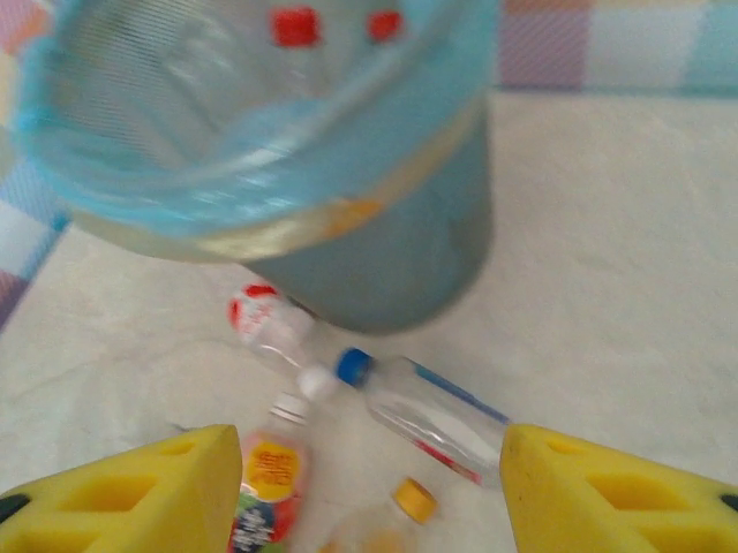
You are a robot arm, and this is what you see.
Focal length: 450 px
Camera's-eye view: which sideways move, right or left, would carry the gripper clear of the red cap at (x=295, y=25)?
Right.

Suppose the image is a map with north at the bottom. Is the yellow cap at (x=413, y=498) north of the red cap at (x=295, y=25)?
Yes.

Once the picture is rotated 180 degrees, which would have the smaller top-origin y pixel value, the yellow cap at (x=413, y=498) or the red cap at (x=295, y=25)?
The yellow cap.

If the yellow cap at (x=413, y=498) tows the red cap at (x=295, y=25) behind it, which way is the pair heading in the image, right or left?
Right.

